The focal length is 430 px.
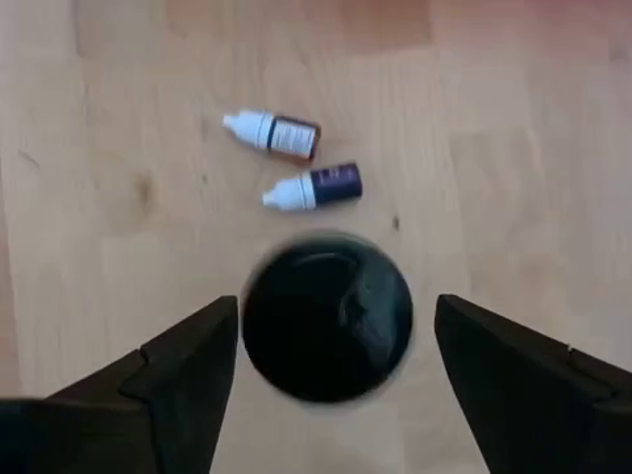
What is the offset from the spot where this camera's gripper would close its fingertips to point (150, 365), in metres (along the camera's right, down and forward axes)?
(-0.031, 0.001, -0.043)

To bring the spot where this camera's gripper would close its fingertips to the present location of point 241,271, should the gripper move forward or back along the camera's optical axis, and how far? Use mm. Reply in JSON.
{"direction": "forward", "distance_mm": 106}

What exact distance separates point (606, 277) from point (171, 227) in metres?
0.226

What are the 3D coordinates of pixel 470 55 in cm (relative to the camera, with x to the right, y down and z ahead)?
(8.2, -9.7, 23.2)

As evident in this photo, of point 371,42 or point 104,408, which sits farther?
point 371,42

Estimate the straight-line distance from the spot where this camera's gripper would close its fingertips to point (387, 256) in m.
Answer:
0.116

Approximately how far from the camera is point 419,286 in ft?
0.724

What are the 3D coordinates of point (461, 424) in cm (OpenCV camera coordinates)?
(7.3, 9.5, 21.7)

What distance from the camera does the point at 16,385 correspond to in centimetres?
20.4

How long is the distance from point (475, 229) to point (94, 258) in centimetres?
19.7

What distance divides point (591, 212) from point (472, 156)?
69mm

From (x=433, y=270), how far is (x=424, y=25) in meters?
0.131

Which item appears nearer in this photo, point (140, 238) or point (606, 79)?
point (140, 238)

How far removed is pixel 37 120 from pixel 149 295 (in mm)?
110

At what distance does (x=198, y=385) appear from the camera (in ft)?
0.243

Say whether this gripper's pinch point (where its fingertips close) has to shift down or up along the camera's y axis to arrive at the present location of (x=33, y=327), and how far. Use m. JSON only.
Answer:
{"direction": "down", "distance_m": 0.027}

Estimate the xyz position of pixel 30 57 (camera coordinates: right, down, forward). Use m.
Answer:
(-0.151, -0.095, 0.216)

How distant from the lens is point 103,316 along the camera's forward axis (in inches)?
8.25

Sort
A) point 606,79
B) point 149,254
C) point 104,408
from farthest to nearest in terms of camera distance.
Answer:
point 606,79, point 149,254, point 104,408

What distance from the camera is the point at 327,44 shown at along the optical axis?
0.745 ft

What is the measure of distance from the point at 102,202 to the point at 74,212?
0.015 meters

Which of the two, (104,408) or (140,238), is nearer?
(104,408)

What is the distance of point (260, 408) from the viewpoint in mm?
211

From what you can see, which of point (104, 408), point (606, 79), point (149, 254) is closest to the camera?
point (104, 408)

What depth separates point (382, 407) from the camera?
0.215 meters

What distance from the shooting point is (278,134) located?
0.205m

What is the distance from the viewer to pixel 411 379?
0.217 m
